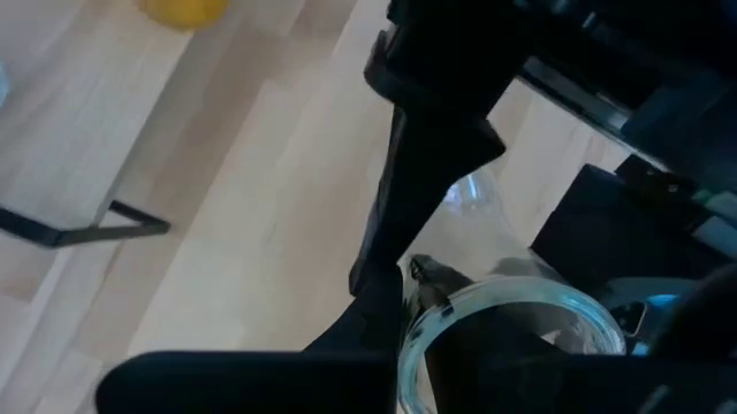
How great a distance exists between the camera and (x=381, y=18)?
0.415 meters

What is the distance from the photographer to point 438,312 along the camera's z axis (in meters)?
0.077

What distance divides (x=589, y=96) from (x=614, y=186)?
0.045 metres

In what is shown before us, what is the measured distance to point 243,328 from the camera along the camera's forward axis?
37.7 cm

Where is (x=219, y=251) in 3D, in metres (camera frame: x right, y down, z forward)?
(-0.153, 0.041, 0.374)

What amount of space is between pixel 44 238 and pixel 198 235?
7.07 inches

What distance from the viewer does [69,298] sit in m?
0.345

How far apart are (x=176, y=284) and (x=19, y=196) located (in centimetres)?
17.2

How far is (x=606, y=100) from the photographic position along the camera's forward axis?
0.285ft

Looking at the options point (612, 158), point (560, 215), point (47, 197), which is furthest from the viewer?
point (612, 158)

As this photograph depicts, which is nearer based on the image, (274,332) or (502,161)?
(274,332)

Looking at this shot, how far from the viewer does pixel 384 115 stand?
1.354 ft

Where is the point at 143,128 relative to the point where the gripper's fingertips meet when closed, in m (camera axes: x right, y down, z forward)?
(-0.153, -0.071, 0.122)

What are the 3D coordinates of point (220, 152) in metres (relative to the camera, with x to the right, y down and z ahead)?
(-0.153, -0.059, 0.377)

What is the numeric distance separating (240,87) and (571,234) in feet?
1.165

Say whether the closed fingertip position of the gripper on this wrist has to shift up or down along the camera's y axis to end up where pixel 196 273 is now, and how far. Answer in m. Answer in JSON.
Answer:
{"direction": "down", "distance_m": 0.043}

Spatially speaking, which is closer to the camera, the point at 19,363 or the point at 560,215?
the point at 560,215

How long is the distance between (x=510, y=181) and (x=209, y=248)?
0.344 m

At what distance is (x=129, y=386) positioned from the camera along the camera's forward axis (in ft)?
0.116

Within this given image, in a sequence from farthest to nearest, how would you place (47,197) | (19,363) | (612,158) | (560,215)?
(612,158) → (19,363) → (47,197) → (560,215)

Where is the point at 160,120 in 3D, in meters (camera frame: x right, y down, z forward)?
(-0.209, -0.090, 0.366)

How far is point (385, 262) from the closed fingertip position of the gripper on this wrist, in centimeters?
0.9

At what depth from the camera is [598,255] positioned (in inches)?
4.46

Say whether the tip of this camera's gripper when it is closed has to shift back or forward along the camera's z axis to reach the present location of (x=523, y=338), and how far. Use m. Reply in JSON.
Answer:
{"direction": "back", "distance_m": 0.047}

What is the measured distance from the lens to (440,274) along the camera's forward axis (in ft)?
0.309

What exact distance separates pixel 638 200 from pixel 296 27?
1.247ft

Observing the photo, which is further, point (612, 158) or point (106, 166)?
point (612, 158)
